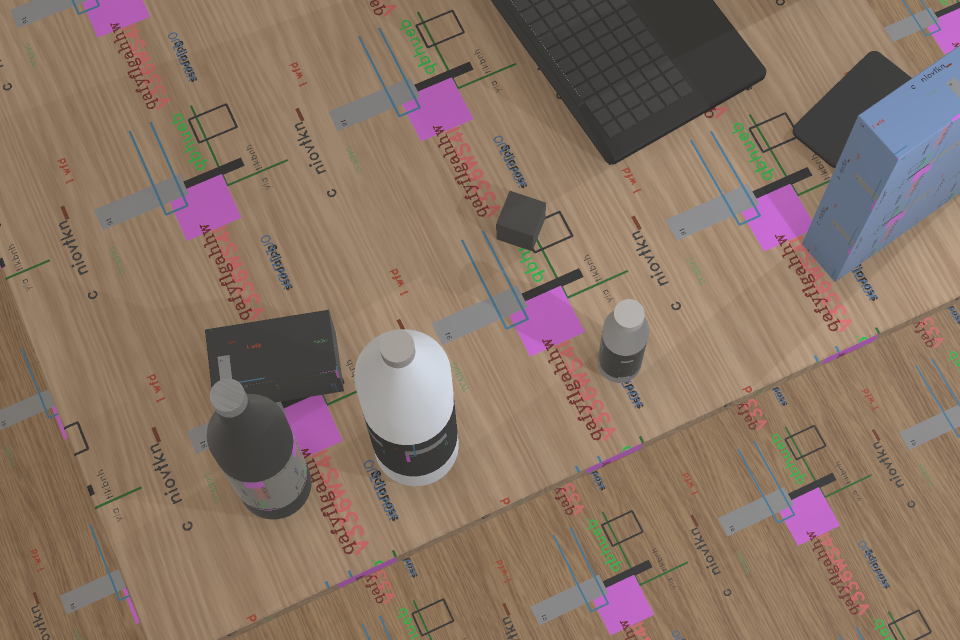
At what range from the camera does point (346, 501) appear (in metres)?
1.647

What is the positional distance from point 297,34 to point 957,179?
29.60 inches

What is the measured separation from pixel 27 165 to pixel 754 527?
3.741ft

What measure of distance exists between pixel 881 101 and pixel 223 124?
2.424 ft

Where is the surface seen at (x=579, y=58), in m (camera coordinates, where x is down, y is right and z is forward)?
(-0.296, 0.112, 1.809)

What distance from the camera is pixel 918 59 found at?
256.4cm

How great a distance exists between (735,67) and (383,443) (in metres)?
0.619

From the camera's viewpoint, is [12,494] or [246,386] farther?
[12,494]

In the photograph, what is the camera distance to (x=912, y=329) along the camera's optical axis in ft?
7.890

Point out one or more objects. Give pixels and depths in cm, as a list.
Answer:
- phone [846,104]: 178.8 cm
- box [278,356]: 162.9 cm

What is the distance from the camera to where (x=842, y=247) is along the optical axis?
1.654 metres

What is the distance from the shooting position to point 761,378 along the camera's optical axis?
1686 millimetres

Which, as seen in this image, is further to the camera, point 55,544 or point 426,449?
point 55,544

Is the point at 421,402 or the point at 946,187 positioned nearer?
the point at 421,402

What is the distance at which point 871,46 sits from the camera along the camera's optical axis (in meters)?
1.823

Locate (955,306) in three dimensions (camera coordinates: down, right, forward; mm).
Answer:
(-20, 718, 2417)

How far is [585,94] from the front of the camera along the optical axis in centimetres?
179.2

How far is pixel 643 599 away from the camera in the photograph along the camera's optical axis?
2.270 metres
